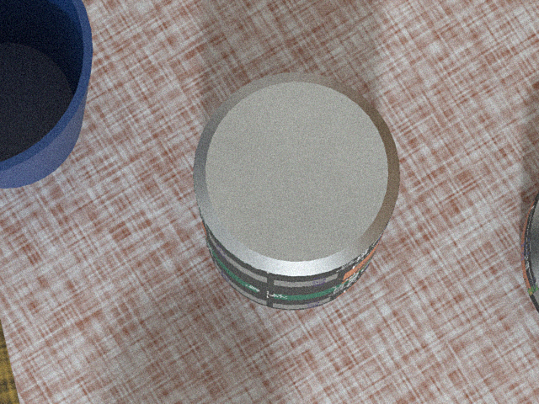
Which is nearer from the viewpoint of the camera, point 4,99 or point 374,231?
point 374,231

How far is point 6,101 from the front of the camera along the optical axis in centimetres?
75.3

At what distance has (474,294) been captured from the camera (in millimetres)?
747

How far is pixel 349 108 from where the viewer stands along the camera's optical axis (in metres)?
0.633

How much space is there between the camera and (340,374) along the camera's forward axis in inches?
29.24

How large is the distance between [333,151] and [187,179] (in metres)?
0.133

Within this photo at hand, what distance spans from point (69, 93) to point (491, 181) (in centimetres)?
16.3

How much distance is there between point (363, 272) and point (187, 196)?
74 millimetres

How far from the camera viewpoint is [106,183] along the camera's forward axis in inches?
29.65

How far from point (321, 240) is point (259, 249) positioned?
0.064 ft

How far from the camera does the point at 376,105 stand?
2.487 feet

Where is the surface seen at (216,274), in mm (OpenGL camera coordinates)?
(-20, -27, -748)

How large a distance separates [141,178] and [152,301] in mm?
47

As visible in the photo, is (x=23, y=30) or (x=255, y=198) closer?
(x=255, y=198)

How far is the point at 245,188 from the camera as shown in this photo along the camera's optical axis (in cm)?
63.0

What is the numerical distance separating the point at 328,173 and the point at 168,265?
13.5 centimetres

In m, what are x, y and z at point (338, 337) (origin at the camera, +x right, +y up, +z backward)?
(0.026, -0.051, -0.745)

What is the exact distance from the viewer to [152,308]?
2.448ft

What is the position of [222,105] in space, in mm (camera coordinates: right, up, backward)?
(-15, 31, -637)

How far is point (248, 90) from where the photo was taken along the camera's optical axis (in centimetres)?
63.6

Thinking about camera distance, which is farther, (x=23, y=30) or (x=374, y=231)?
(x=23, y=30)
